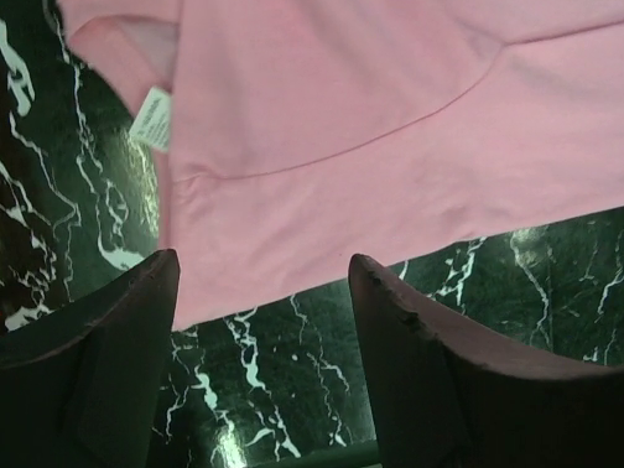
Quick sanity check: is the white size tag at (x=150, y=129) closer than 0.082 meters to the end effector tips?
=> Nope.
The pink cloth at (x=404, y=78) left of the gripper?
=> Nope.
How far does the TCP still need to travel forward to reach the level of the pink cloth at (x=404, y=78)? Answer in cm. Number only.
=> 15.1
